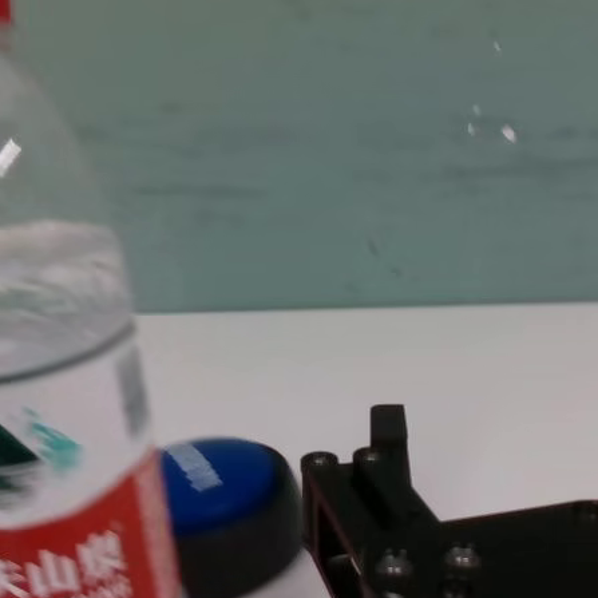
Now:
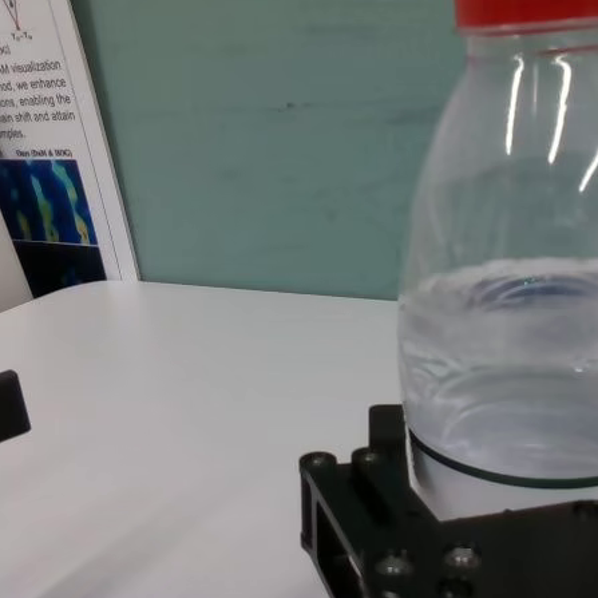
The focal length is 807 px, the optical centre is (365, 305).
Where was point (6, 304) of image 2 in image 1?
out of view
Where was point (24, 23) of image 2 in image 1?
out of view
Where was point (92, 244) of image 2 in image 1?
out of view
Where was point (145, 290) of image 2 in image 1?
out of view
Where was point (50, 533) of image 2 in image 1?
out of view
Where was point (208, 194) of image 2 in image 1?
out of view
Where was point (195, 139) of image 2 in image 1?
out of view
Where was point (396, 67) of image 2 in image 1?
[46, 93]
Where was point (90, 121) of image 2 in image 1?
out of view
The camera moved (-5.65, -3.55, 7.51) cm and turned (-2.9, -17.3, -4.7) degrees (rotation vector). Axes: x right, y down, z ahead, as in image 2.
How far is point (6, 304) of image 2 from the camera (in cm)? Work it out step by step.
Match in image 1: out of view, so can't triangulate
Depth by eye ≈ 80.3 cm
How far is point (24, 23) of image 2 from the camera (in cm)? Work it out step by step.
Match in image 1: out of view, so can't triangulate
Depth by eye ≈ 73.7 cm
